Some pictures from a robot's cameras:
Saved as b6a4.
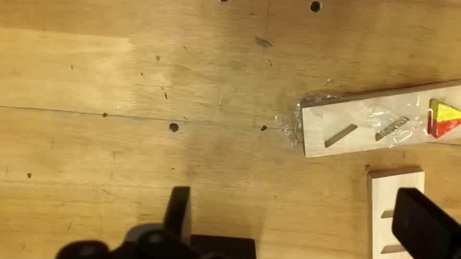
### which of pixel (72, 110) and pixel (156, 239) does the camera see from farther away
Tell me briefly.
Between pixel (72, 110) and pixel (156, 239), the greater distance from the camera belongs to pixel (72, 110).

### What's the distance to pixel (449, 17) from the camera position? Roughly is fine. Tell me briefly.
The distance from the camera to pixel (449, 17) is 34 cm.

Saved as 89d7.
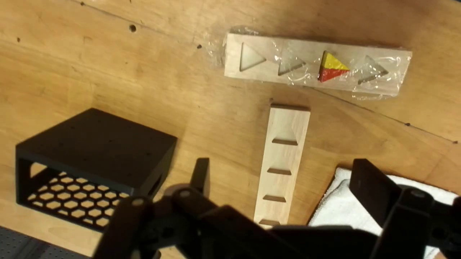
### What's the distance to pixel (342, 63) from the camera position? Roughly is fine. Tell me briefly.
From where the picture was taken, pixel (342, 63) is about 31 cm away.

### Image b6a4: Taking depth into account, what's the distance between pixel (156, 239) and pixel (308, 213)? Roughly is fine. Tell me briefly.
The distance of pixel (156, 239) from pixel (308, 213) is about 34 cm.

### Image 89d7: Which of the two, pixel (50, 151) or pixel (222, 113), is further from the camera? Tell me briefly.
Of the two, pixel (50, 151) and pixel (222, 113), the farther is pixel (222, 113).

